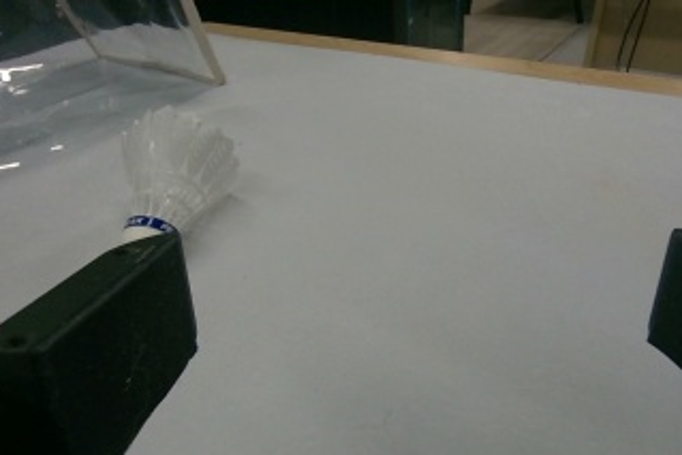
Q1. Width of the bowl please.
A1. I can't find the bowl in this picture.

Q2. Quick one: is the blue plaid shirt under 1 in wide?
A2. This image doesn't seem to have a blue plaid shirt in it.

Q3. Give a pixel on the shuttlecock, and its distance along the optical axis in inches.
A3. (178, 174), 9.4 in

